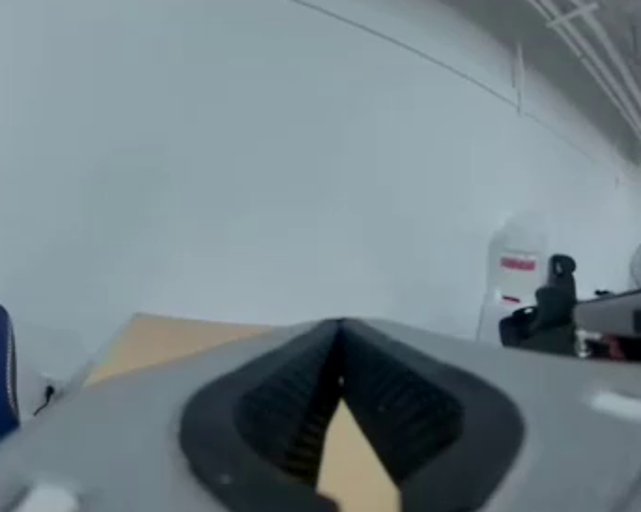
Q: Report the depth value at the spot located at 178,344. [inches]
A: 31.0 inches or so.
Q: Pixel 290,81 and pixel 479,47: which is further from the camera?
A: Pixel 479,47 is more distant.
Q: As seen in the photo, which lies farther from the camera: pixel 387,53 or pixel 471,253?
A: Pixel 471,253 is further away.
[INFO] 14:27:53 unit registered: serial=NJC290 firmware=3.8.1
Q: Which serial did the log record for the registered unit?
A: The log recorded the serial NJC290.
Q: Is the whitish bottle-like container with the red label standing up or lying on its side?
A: It appears to be standing upright against the wall.
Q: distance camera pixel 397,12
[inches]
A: I'd say 44.6 inches.
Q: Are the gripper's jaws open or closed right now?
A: The black jaws look closed, with their far tips meeting.
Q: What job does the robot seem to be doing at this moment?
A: It isn't clear, as the gripper doesn't appear to be holding anything and no particular task can be made out.
